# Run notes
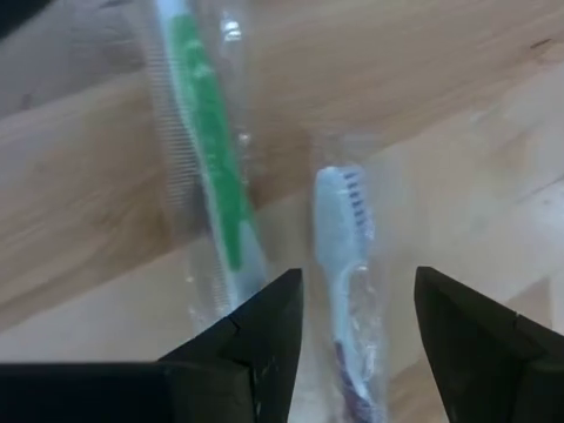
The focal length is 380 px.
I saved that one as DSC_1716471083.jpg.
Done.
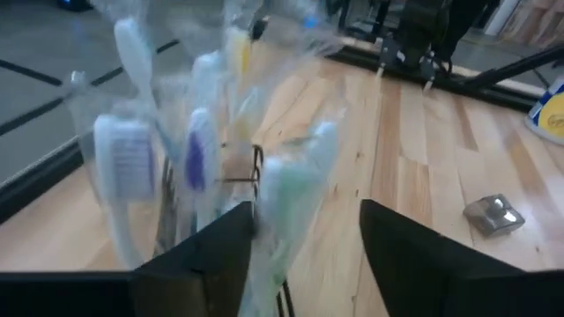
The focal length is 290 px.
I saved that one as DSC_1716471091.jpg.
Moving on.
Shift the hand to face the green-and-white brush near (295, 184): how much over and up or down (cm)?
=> left 0.6 / up 1.6
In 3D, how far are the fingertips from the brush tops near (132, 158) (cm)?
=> 6.7
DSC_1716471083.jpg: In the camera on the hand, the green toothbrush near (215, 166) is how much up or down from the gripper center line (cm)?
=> up 3.4
